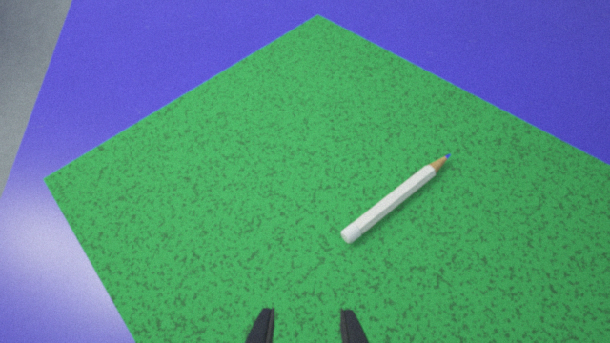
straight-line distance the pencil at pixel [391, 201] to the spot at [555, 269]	0.116 meters
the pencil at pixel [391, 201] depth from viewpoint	0.255 meters
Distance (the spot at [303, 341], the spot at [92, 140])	0.272 meters
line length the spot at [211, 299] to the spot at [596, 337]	0.243 meters
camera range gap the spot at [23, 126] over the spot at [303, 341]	1.250 meters
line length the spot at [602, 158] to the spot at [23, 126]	1.895 meters
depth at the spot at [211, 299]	0.232 meters
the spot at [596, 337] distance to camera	0.204 meters
